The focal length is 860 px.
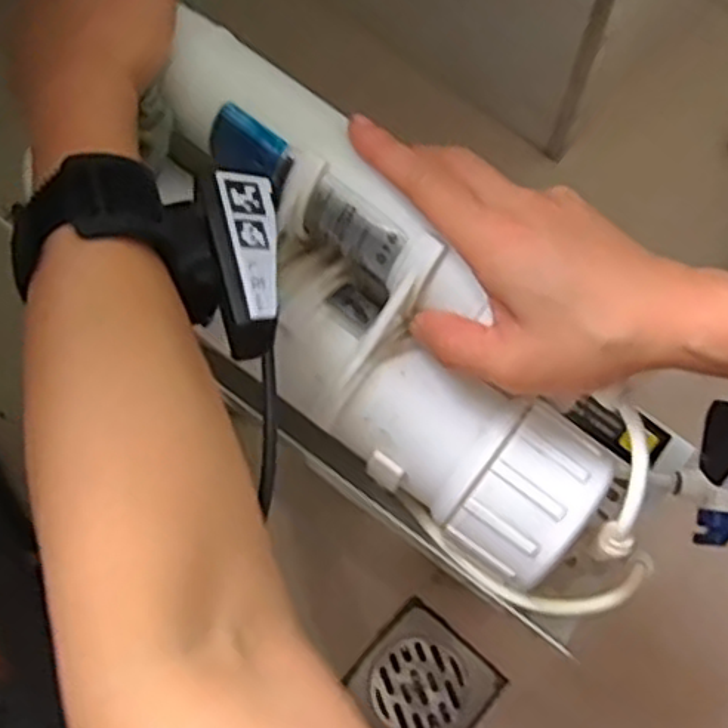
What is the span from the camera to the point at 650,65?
0.856 meters

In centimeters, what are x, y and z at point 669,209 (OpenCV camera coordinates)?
(28.2, -14.3, 79.2)

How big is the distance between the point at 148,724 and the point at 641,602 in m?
0.578

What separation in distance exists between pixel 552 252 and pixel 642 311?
0.127ft

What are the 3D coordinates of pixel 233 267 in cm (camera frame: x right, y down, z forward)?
(-4.8, -3.5, 31.7)

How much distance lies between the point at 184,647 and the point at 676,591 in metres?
0.578

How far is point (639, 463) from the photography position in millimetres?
350

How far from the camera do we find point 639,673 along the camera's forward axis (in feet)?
2.215

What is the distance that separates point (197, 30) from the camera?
15.20 inches

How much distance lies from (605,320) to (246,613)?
160 mm

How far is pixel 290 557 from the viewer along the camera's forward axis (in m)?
0.717

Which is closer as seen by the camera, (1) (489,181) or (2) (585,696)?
(1) (489,181)

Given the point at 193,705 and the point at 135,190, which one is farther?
the point at 135,190

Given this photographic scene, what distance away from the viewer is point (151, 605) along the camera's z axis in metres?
0.212

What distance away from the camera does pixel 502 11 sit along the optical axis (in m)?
0.708

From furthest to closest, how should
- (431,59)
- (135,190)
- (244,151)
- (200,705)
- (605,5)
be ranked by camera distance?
(431,59), (605,5), (244,151), (135,190), (200,705)

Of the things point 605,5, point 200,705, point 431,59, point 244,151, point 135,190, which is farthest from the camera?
point 431,59

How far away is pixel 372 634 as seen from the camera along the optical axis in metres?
0.716

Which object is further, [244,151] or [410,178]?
[244,151]

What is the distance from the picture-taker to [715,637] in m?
0.680

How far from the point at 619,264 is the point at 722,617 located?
48.4cm

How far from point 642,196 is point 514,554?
0.544 meters

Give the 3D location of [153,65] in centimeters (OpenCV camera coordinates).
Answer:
(-8.4, -11.8, 34.9)
